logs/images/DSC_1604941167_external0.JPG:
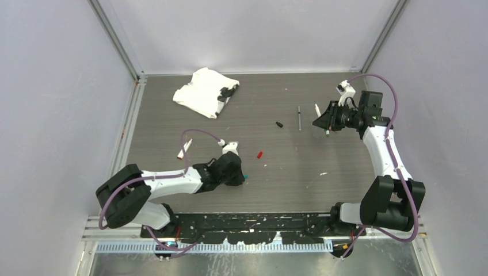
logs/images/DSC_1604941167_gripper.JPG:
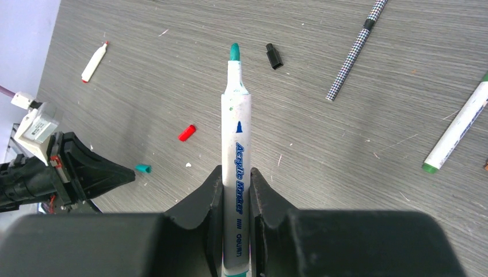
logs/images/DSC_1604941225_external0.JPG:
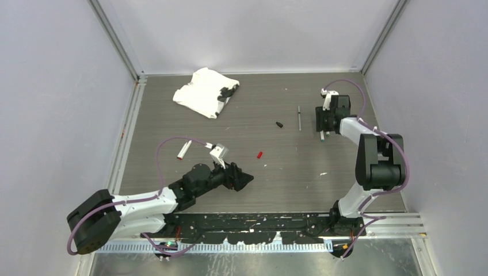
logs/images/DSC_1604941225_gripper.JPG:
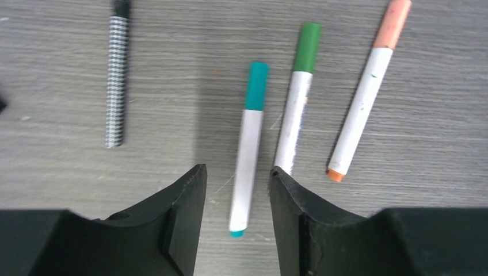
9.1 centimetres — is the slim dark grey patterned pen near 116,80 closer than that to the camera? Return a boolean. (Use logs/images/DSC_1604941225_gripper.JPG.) false
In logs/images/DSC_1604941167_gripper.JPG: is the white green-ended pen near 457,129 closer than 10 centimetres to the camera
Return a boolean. false
